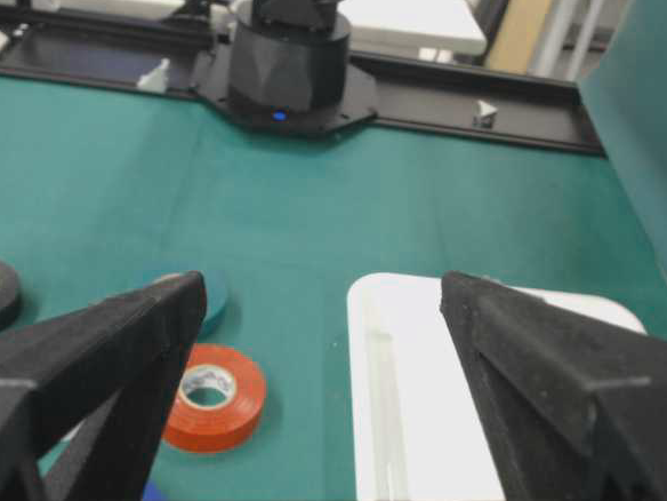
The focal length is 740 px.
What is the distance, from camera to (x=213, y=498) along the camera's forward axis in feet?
1.384

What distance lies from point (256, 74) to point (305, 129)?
0.073 metres

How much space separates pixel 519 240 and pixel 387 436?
0.275 metres

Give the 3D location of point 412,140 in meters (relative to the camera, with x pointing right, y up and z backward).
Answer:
(0.084, 0.117, -0.789)

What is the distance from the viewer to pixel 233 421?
1.465 feet

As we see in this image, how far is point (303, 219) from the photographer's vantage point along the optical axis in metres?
0.645

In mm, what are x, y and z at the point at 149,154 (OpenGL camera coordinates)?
(-169, 87, -683)

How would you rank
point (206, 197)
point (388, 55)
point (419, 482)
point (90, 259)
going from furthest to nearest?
point (388, 55)
point (206, 197)
point (90, 259)
point (419, 482)

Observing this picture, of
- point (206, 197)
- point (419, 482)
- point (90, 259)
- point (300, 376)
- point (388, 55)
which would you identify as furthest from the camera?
point (388, 55)

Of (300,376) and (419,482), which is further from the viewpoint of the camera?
(300,376)

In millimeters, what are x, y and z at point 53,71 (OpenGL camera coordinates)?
(-287, 183, -764)

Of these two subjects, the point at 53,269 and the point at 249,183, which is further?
the point at 249,183

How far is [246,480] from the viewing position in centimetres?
43.4

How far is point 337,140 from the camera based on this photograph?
762 millimetres

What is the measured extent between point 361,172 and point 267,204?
115 millimetres

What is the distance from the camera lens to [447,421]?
0.490m

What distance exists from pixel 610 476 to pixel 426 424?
1.358 feet

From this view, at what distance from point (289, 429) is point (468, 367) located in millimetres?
344

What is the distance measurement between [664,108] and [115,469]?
701 mm

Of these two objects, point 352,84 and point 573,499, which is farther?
point 352,84

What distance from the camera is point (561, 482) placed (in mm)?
115

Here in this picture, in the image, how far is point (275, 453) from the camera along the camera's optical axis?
0.453 metres

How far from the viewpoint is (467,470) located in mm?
461
